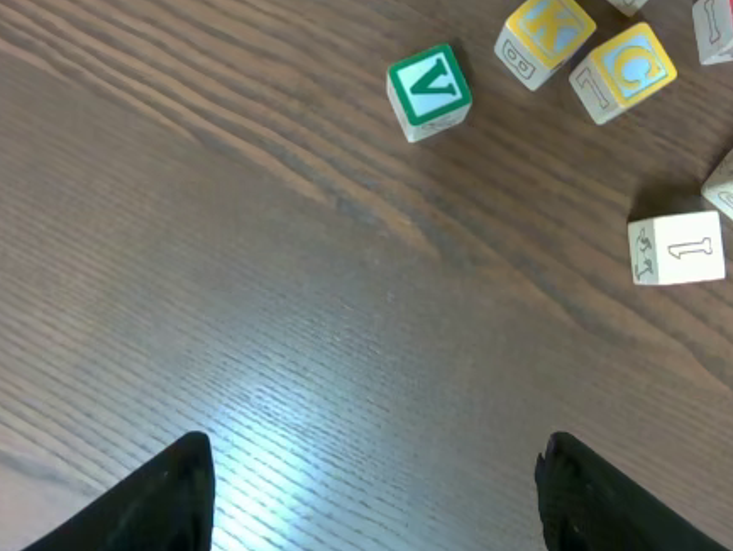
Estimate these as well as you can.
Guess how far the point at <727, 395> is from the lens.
about 10.6 in
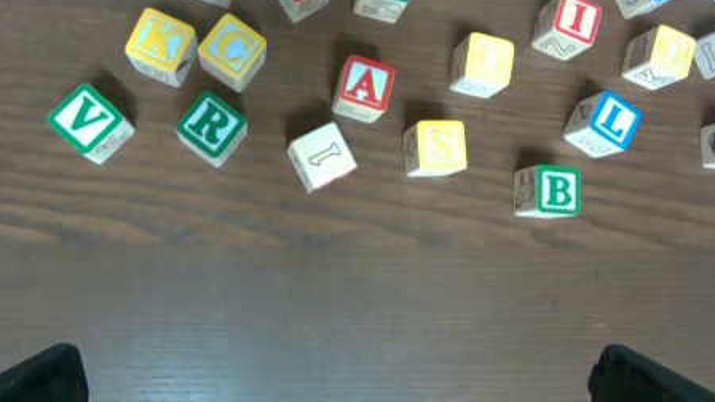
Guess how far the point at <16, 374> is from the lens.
about 3.0 in
